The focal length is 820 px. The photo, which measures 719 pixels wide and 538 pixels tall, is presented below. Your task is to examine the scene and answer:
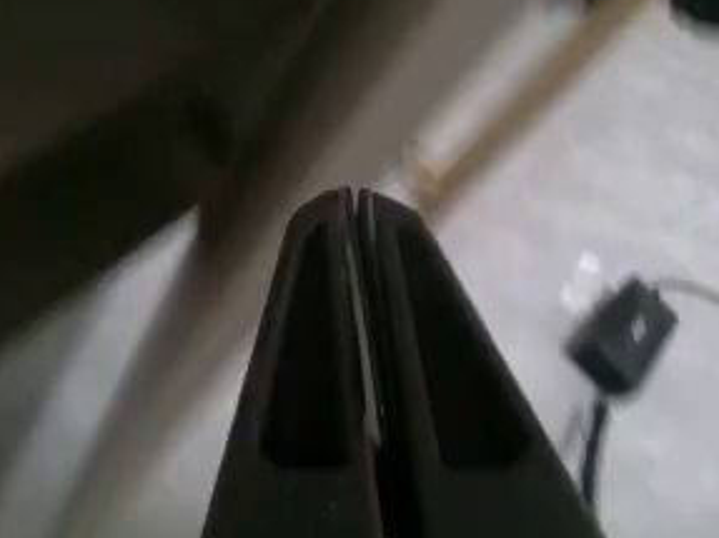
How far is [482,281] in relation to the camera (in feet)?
3.50

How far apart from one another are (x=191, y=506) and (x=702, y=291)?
920 mm

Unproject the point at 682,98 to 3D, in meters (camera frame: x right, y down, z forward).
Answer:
(0.623, -0.331, 1.615)

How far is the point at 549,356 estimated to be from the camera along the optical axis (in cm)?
106.3

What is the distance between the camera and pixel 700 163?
1.52 m

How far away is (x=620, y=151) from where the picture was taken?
1.40 m

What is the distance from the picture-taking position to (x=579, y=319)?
1.13 m

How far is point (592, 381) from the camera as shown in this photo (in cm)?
107.8

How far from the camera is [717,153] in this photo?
1574 millimetres

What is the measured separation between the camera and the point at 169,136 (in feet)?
2.36

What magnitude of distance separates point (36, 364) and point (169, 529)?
198mm

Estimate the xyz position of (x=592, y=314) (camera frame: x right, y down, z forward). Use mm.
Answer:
(314, 60, 1129)

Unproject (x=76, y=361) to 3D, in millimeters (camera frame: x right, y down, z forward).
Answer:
(-274, 89, 769)

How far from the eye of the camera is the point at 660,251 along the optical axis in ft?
4.30
